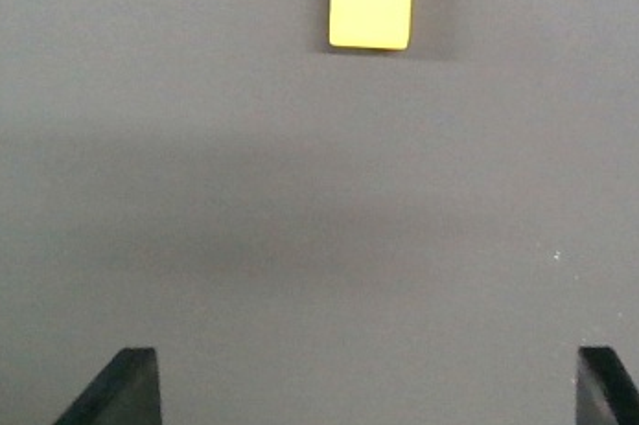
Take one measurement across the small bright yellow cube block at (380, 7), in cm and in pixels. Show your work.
True span ≈ 5.2 cm
Endpoints: (330, 7), (411, 7)
Apparent span = 411 - 330 = 81 px
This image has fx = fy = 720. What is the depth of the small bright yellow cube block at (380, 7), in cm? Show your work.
Distance = focal length · true span / apparent span = 720 · 5.2 / 81 = 46.2 cm
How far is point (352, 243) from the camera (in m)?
0.538
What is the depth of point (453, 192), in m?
0.527
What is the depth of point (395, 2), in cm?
45.7
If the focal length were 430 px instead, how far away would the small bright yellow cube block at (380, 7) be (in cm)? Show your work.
Distance = focal length · true span / apparent span = 430 · 5.2 / 81 = 27.6 cm
